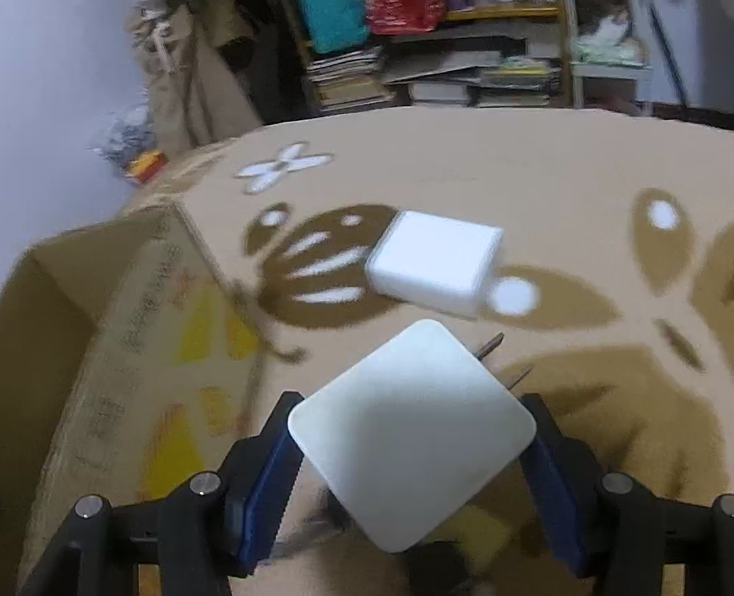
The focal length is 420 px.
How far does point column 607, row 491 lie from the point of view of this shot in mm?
65mm.
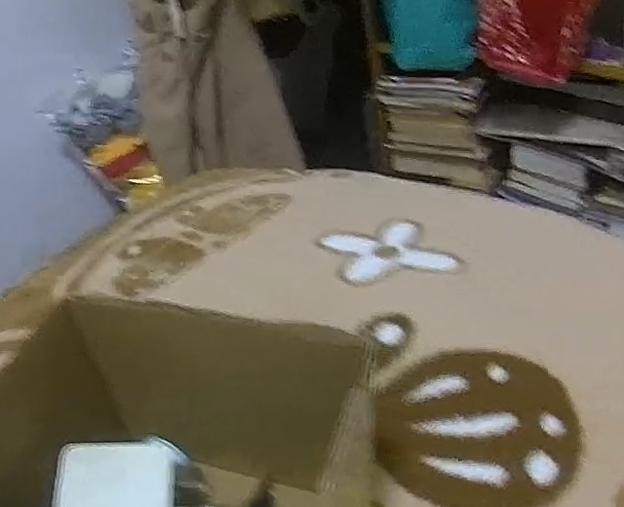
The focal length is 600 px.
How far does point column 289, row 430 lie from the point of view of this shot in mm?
257mm.
